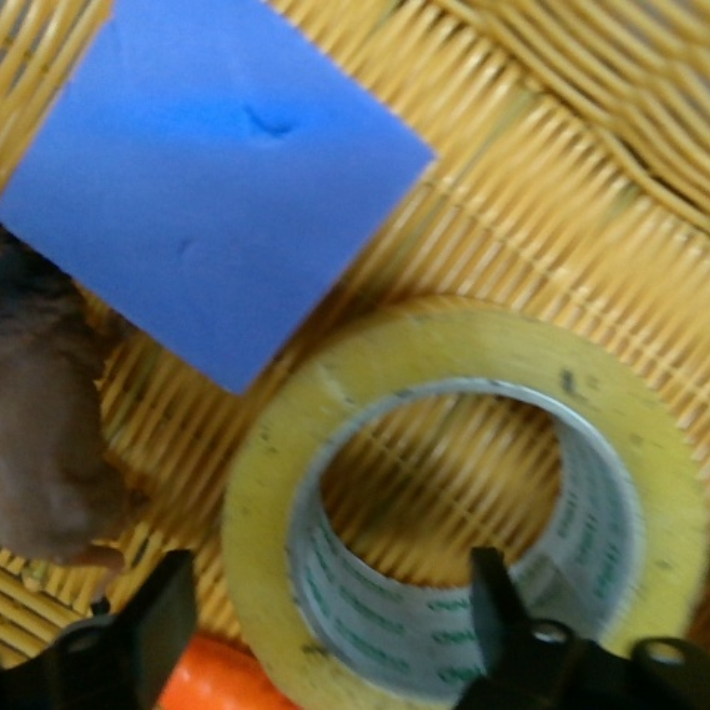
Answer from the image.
fingers to the brown basket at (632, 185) how far
I need it in m.
0.133 meters
fingers to the tape how far
I need it in m.
0.021 meters
